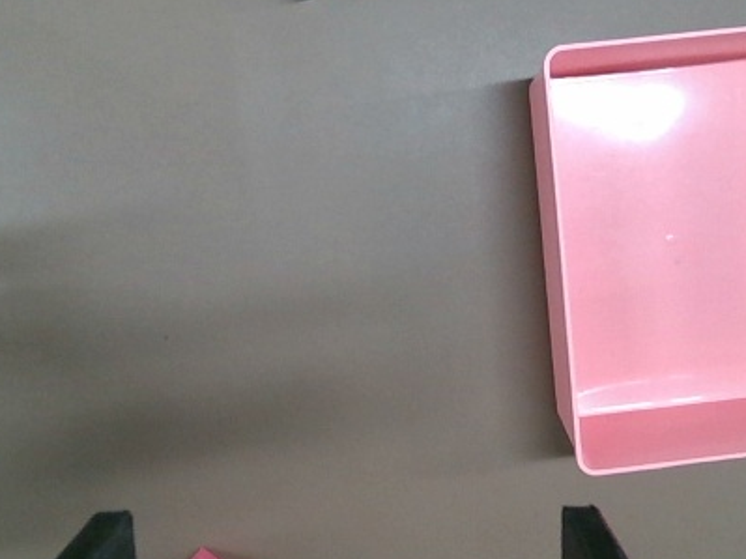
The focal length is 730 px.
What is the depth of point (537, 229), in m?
0.625
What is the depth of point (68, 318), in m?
0.627
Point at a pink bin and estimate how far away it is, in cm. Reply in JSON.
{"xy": [711, 157], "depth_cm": 62.0}
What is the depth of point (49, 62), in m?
0.602
